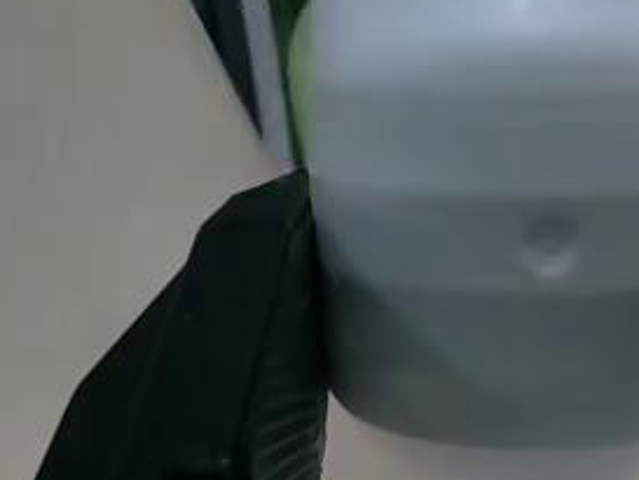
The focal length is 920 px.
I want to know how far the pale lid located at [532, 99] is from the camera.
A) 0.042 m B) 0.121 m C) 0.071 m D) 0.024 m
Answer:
C
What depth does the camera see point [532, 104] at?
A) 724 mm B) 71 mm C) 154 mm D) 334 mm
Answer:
B
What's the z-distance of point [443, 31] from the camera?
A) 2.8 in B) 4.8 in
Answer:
A
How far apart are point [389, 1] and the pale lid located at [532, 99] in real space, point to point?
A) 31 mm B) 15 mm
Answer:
B
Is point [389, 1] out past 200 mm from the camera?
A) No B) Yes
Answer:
A
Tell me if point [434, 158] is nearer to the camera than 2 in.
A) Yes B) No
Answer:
B
